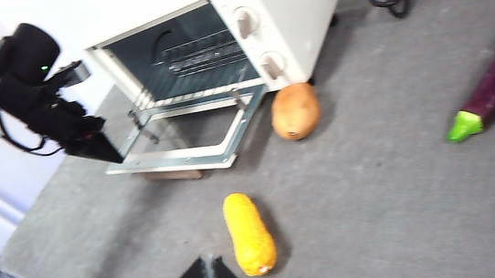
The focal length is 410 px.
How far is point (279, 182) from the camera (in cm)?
55.5
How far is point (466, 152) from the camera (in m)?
0.428
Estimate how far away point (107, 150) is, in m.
0.610
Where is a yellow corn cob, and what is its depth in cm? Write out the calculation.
Pixel: (254, 245)
Edge pixels: (232, 238), (266, 228)
Size in the image = √((266 − 232)² + (238 − 228)²) = 35 px
Real size ≈ 4.2 cm
Distance = focal length × real size / size in the image = 410 × 4.2 / 35 = 49.2 cm
